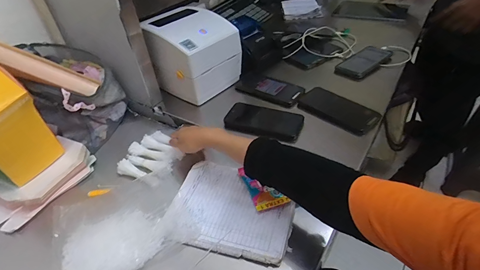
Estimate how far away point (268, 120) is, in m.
0.631
